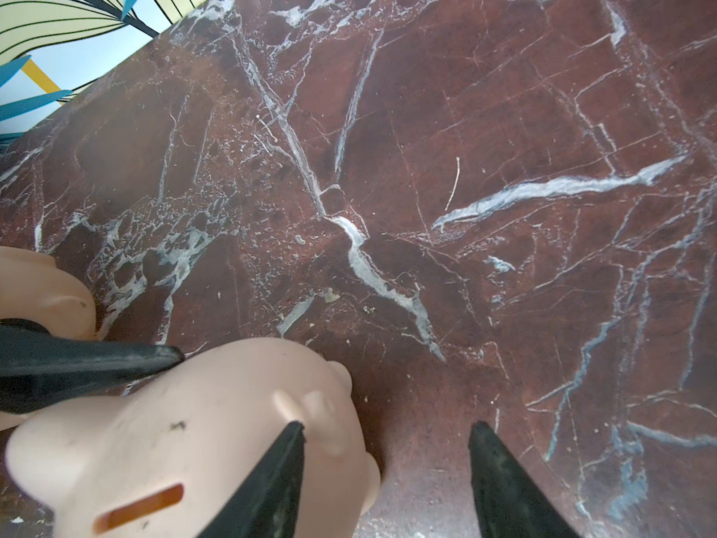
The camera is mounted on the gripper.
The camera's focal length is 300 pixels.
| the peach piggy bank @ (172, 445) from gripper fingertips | 6.6 centimeters |
